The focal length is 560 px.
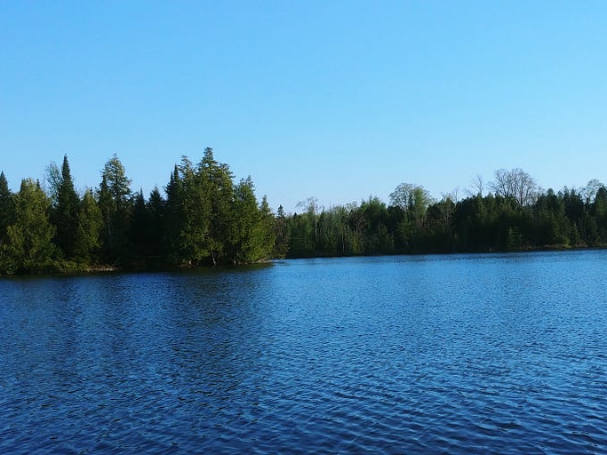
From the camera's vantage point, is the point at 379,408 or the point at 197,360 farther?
the point at 197,360

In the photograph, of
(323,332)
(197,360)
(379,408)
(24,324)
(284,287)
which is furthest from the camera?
(284,287)

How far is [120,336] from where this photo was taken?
100.0 feet

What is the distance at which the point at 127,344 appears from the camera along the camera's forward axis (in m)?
28.1

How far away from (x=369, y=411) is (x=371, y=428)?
4.79ft

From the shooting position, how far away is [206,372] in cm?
2154

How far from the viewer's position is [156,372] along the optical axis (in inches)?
861

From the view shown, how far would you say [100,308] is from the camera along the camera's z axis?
43.2 meters

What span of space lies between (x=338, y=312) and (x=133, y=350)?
45.3 feet

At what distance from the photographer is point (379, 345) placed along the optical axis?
24.5 m

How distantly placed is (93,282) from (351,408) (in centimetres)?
6442

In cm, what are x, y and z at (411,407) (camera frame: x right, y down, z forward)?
(300, 498, 1544)

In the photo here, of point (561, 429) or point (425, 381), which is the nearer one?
point (561, 429)

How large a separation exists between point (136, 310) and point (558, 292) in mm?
30833

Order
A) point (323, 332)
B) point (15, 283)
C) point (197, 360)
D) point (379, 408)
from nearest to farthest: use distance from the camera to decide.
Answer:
1. point (379, 408)
2. point (197, 360)
3. point (323, 332)
4. point (15, 283)

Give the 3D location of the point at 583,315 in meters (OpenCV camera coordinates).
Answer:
(15.08, 4.73, 29.44)

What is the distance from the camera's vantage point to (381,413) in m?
15.1

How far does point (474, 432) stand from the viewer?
43.3ft

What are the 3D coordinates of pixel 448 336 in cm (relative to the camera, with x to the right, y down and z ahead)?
(671, 504, 2571)

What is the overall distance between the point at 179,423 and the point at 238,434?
2.13m

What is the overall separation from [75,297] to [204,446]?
43570 millimetres

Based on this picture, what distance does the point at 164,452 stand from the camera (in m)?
13.4

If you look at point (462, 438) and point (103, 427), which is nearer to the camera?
point (462, 438)
